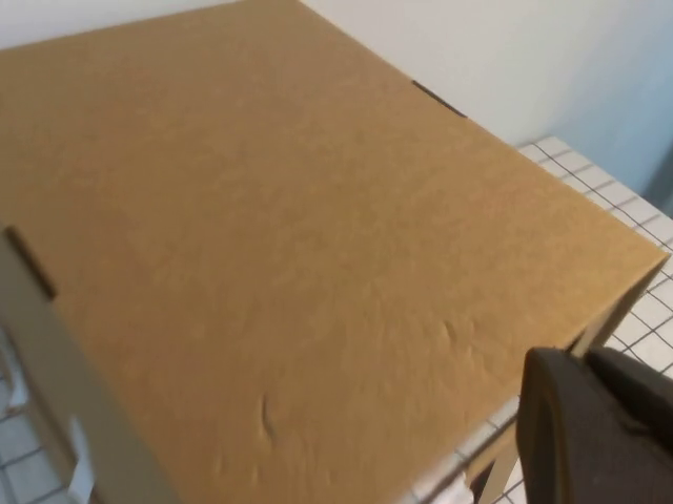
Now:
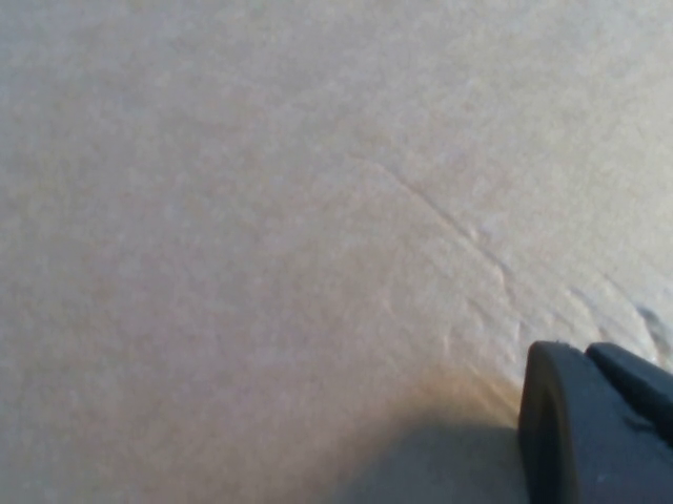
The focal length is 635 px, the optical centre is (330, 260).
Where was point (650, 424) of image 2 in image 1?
on the gripper
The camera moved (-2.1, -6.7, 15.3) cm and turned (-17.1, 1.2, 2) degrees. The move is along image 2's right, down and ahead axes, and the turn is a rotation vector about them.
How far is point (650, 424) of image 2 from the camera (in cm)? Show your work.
In image 1: it moves with the camera, so can't triangulate
Depth ≈ 8.9 cm
